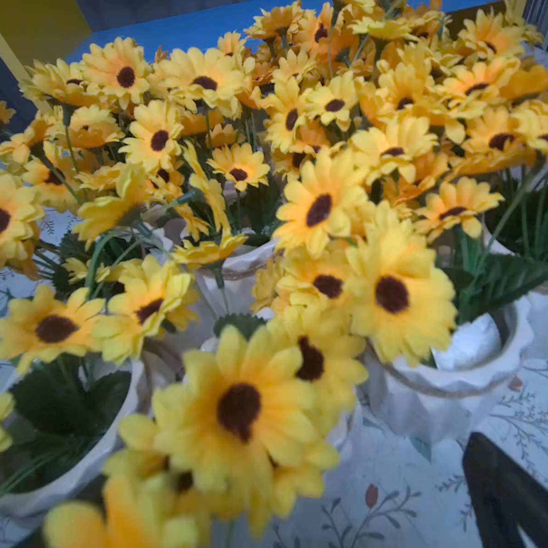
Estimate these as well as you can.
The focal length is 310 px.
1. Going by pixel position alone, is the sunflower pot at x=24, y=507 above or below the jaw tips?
Below
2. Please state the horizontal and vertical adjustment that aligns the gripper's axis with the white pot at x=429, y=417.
6.2 cm to the right, 4.9 cm down
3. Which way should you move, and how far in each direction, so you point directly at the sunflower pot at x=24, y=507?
12.3 cm to the left, 5.4 cm down
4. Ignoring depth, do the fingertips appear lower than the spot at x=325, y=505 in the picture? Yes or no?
No
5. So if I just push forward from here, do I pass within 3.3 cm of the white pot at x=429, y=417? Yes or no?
No
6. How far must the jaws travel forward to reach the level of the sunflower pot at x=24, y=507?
Around 1.2 cm
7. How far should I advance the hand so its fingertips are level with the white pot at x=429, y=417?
Around 5.1 cm
